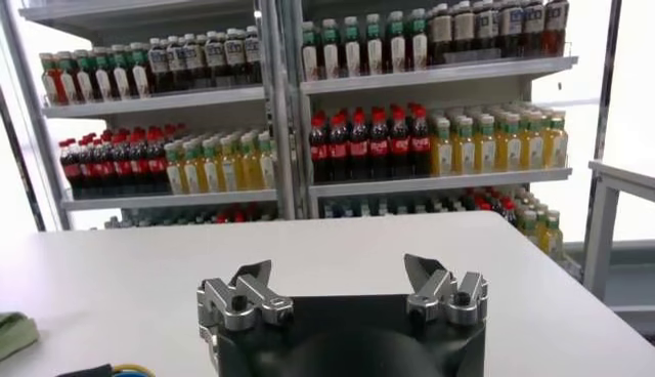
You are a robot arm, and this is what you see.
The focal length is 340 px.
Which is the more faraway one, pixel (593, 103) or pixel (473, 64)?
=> Pixel (593, 103)
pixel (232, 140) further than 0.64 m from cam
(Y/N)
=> Y
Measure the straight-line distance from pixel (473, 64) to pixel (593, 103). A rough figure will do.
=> 0.70 m
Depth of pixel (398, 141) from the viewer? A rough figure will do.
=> 1.14 m
